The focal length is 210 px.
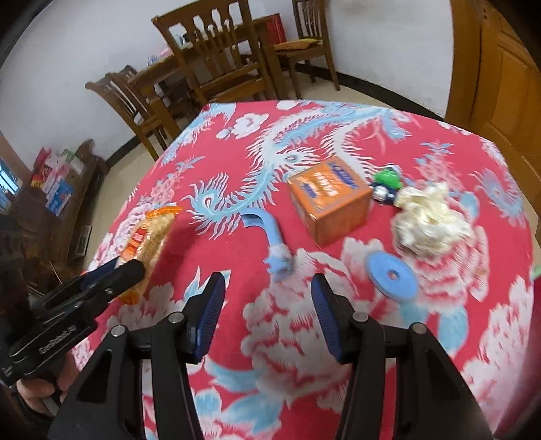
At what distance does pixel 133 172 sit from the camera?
1.682 metres

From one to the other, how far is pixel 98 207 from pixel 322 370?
2.329 meters

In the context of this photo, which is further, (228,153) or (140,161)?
(140,161)

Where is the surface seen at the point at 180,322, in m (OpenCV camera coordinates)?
(-0.036, 0.040, 0.072)

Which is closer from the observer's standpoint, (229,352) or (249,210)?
(229,352)

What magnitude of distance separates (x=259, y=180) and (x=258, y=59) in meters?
0.934

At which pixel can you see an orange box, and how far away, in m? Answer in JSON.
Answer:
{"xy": [331, 196], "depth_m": 0.134}

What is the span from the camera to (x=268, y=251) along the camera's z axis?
17.6cm

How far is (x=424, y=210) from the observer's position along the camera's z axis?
0.369 feet

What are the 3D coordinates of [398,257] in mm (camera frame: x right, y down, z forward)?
(102, 26, 139)

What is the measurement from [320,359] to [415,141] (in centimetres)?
26.0

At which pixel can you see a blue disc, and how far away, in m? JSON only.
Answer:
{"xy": [392, 274], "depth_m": 0.133}

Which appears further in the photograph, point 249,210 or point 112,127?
point 112,127

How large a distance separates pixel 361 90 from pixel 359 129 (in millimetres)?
1542

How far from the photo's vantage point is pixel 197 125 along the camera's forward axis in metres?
0.364

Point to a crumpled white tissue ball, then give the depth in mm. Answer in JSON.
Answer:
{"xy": [429, 220], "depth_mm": 108}

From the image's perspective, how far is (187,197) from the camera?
0.807 feet

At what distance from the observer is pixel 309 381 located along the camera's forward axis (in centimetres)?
11.1

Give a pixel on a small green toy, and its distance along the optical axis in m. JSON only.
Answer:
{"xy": [388, 182], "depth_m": 0.162}

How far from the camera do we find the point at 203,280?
0.177 m

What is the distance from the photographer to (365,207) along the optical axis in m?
0.143
